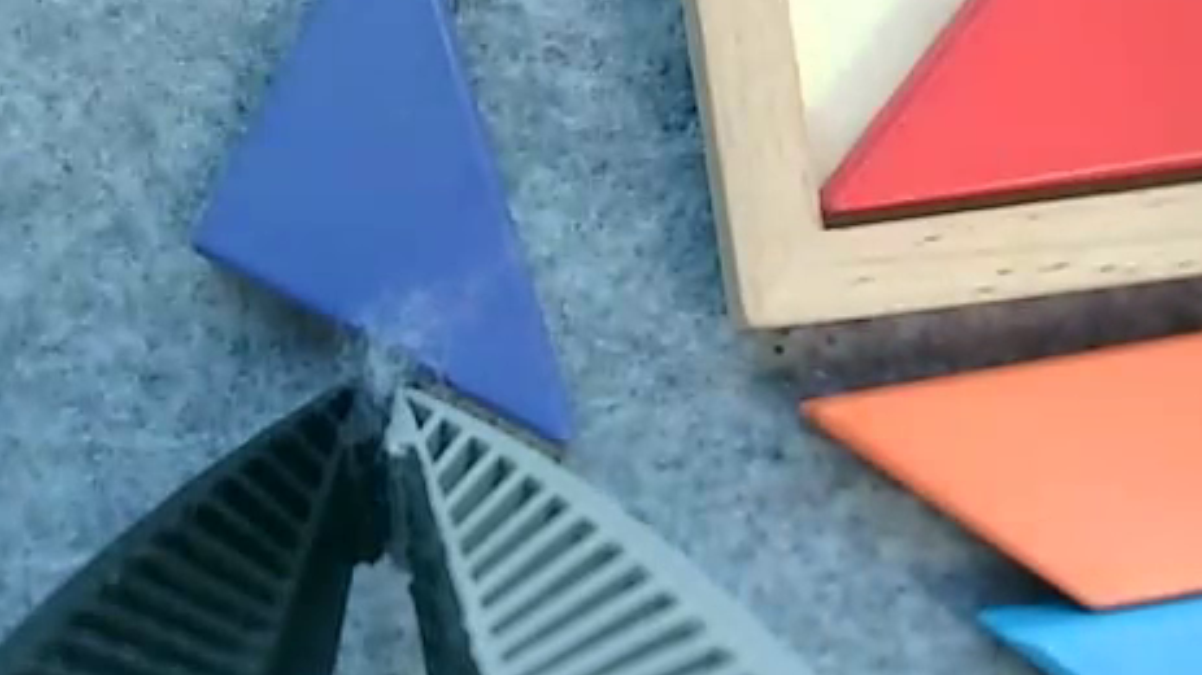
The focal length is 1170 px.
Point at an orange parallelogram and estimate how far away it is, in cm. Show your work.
Position in the image: (1122, 471)
Opposite edges: (1043, 362), (1083, 602)
Apparent size = √((1083 − 1043)² + (602 − 362)²) = 243 px
True size ≈ 2.3 cm
Distance from the camera = focal length × true size ÷ apparent size = 1170 × 2.3 ÷ 243 = 11.1 cm
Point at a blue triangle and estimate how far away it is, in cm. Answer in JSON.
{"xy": [356, 198], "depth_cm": 12.2}
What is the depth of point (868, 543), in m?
0.125
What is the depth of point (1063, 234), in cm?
11.9
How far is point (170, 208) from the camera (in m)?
0.132
